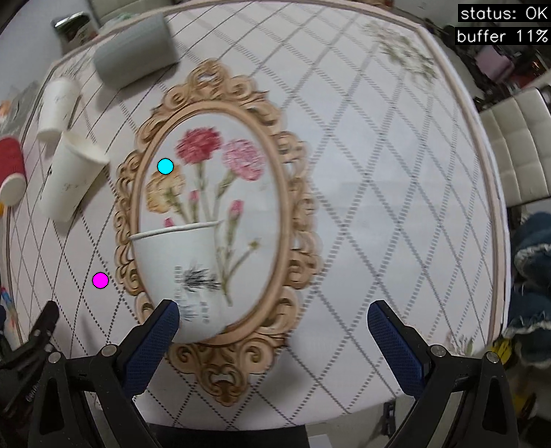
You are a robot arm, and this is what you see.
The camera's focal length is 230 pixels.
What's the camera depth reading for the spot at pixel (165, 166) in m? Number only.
0.212
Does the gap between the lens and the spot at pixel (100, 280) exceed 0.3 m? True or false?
False.
